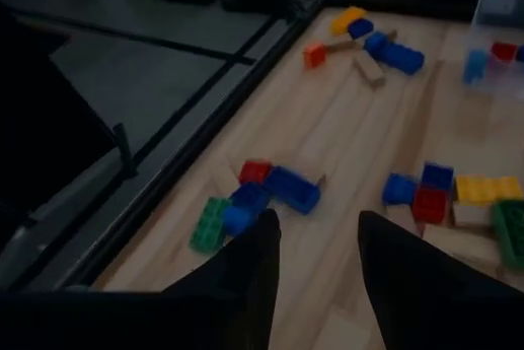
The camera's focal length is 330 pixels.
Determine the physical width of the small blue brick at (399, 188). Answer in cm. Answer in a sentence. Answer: I'd put it at 3.2 centimeters.
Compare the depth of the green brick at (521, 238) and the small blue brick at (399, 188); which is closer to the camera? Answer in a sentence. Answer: That would be the green brick.
